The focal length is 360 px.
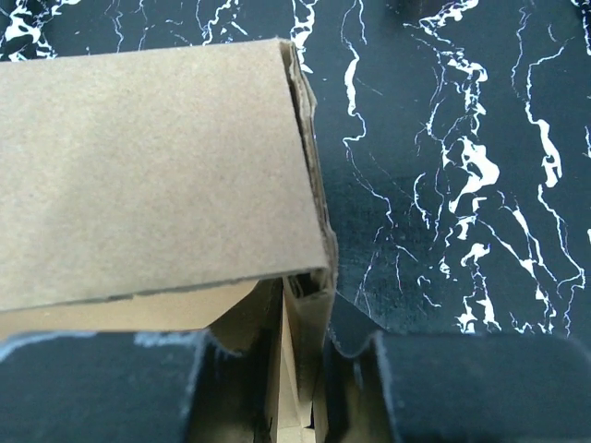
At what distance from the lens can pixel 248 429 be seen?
66 millimetres

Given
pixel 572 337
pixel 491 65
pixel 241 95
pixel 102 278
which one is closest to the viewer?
pixel 102 278

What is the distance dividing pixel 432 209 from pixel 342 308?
174 mm

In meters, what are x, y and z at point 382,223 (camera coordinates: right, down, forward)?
(0.057, -0.001, 0.245)

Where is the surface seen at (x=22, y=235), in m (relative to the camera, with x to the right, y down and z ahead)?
(-0.053, 0.002, 0.069)

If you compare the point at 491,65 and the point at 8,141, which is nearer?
the point at 8,141

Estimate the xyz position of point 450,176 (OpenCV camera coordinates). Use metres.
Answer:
(0.106, -0.034, 0.253)

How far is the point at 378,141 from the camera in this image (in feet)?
0.851

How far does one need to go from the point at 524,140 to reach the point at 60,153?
28.6 cm

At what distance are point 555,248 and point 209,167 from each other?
25.5cm

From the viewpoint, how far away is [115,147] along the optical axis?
7.8cm

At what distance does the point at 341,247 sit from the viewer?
24.1 centimetres

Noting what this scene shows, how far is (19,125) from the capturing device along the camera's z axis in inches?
3.19

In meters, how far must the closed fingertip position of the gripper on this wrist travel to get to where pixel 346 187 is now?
0.117

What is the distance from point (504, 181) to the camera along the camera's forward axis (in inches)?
9.95

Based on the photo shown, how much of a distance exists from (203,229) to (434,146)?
229mm

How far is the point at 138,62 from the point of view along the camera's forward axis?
0.092 meters

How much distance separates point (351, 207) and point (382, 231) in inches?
1.05

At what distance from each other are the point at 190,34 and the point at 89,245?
0.874ft

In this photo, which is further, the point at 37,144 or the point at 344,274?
the point at 344,274

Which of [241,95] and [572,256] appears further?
[572,256]

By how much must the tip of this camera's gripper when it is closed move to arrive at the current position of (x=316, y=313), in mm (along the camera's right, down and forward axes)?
(6, 0, -69)

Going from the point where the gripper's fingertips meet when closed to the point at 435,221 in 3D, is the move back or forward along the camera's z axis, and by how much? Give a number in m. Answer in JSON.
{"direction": "forward", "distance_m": 0.097}

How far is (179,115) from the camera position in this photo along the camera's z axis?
0.083m

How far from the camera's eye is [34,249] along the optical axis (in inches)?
2.65

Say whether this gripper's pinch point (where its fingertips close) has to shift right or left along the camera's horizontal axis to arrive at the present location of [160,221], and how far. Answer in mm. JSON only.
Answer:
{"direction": "left", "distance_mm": 25}

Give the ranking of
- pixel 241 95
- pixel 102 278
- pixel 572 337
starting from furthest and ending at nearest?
pixel 572 337, pixel 241 95, pixel 102 278
